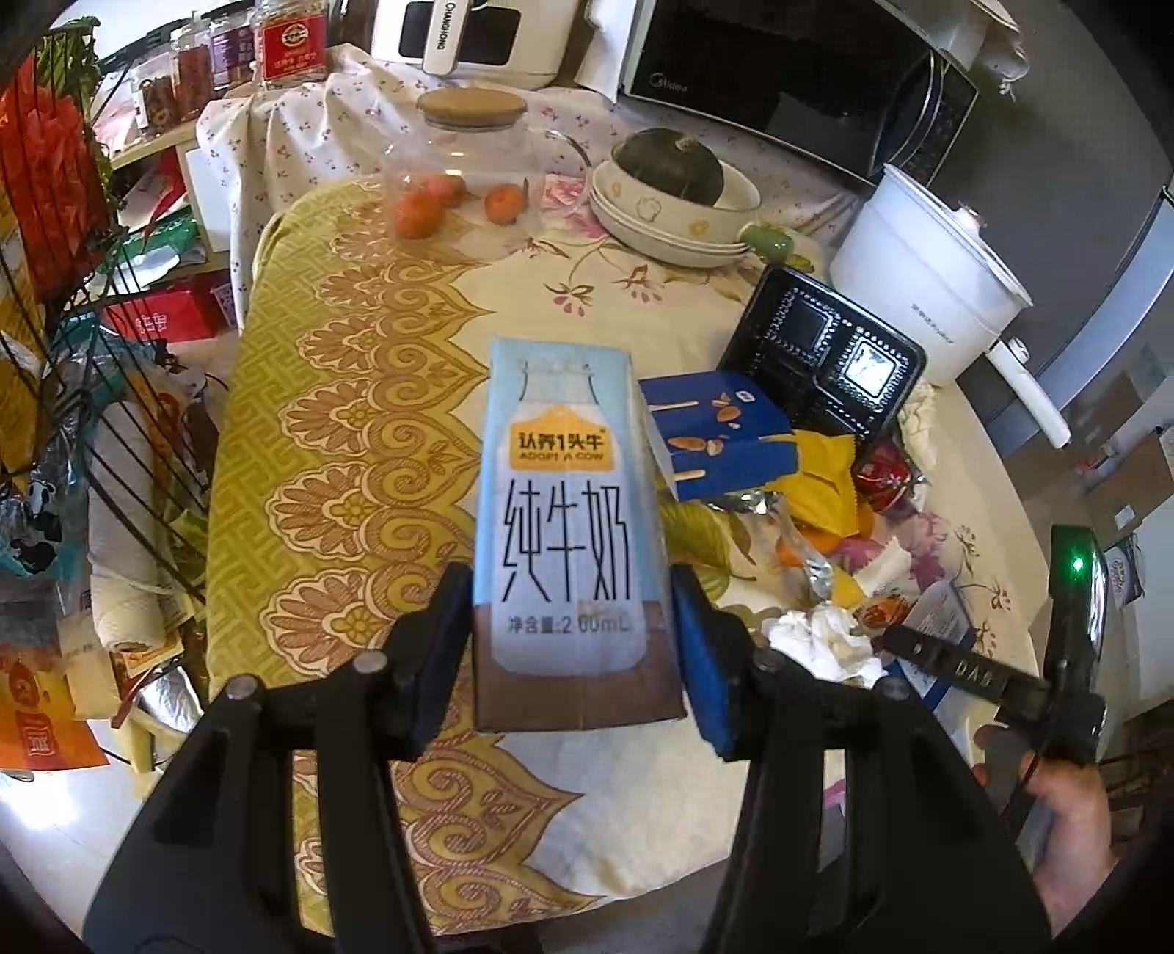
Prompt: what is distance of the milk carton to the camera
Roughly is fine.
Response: 103 mm

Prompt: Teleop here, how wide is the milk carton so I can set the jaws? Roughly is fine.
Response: 45 mm

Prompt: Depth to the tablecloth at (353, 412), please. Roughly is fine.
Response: 235 mm

